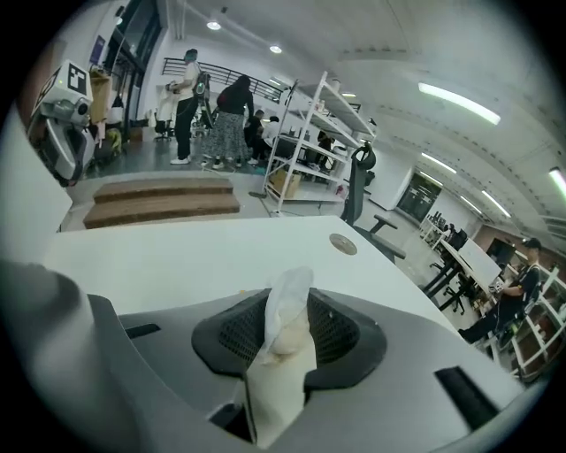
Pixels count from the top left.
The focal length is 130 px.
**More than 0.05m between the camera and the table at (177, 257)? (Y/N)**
Y

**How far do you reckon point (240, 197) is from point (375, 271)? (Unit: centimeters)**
roughly 204.7cm

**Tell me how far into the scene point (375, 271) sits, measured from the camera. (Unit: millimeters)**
roughly 196mm

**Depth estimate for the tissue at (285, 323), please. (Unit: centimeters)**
roughly 9.3cm

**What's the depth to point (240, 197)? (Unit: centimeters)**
roughly 197.2cm

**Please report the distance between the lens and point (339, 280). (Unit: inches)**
roughly 6.3in

